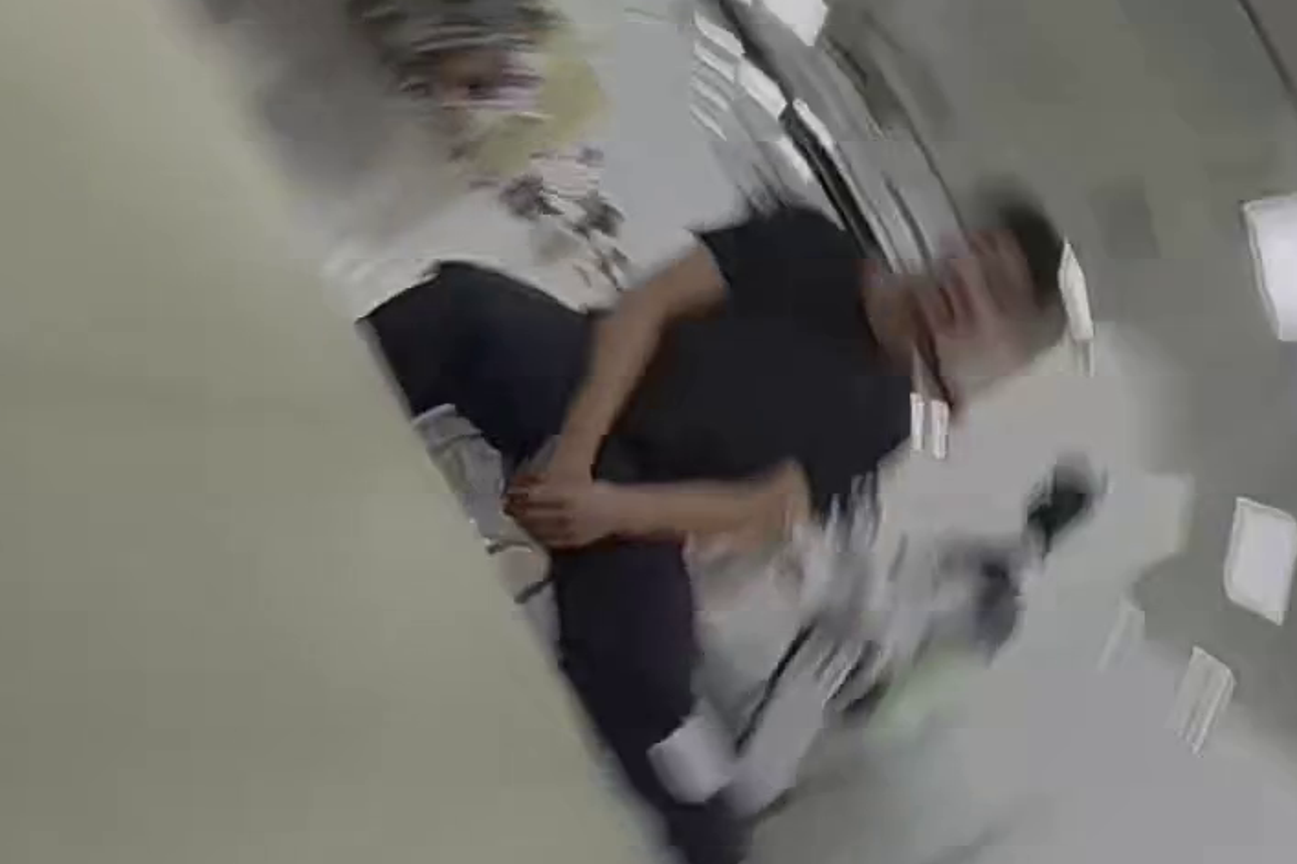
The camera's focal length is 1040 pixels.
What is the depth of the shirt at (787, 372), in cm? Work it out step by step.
Actual size ≈ 40.6 cm
Endpoints: (738, 481), (850, 237)
Size in the image = √((850 - 738)² + (481 - 237)²) = 268 px
Distance from the camera = focal length × actual size / size in the image = 1040 × 40.6 / 268 = 157.6 cm
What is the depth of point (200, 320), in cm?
64.6
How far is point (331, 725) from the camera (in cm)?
55.7
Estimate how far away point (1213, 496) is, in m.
6.134
